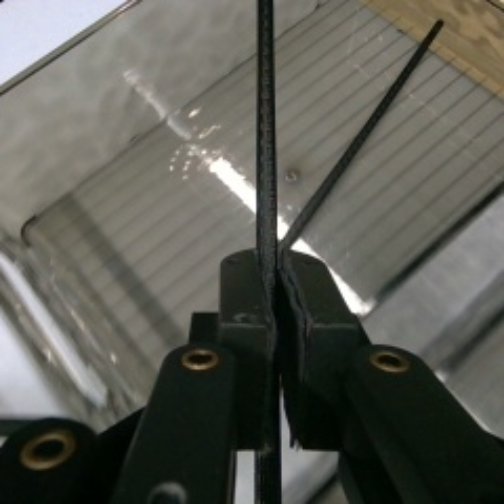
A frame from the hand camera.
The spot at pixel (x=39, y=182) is 0.8 inches above the tabletop.
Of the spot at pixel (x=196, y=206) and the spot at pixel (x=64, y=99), the spot at pixel (x=196, y=206) is lower.
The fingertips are 4.1 inches off the tabletop.
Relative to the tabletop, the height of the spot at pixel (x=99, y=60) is 2.4 inches.
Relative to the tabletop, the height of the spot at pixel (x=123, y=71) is 1.8 inches.
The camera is 8.3 inches above the tabletop.
